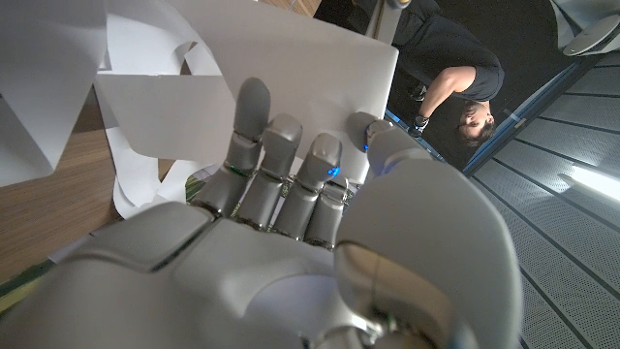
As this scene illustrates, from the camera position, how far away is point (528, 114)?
1.29m

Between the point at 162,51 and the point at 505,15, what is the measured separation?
163.8 cm

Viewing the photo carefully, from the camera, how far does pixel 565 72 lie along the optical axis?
1.20 meters

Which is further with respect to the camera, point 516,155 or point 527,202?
point 516,155

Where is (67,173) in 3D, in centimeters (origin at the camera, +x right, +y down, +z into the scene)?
(-32.5, -1.1, 28.3)

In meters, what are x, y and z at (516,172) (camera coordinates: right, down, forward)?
(1.232, -0.055, 1.310)

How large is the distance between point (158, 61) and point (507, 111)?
1.72 meters

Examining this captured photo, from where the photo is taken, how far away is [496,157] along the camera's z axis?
1465 millimetres

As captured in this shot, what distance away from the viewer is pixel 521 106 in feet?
4.19

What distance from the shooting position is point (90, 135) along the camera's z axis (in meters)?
0.28

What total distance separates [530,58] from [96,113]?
1825mm

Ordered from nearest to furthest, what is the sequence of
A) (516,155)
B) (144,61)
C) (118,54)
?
1. (118,54)
2. (144,61)
3. (516,155)

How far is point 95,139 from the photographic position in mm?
291

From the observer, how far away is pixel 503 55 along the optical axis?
120.9cm

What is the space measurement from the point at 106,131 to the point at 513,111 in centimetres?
182.1

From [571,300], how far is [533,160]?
2.324 ft

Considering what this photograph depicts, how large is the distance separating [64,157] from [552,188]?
1777mm

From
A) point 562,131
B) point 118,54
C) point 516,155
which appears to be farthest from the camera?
point 516,155

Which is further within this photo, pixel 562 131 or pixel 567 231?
pixel 562 131

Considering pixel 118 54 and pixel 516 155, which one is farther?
pixel 516 155

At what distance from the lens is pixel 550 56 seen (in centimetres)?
118.2

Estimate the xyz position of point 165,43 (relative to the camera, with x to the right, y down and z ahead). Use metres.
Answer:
(-0.206, -0.177, 0.297)

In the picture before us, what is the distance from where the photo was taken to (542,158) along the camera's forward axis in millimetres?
1218
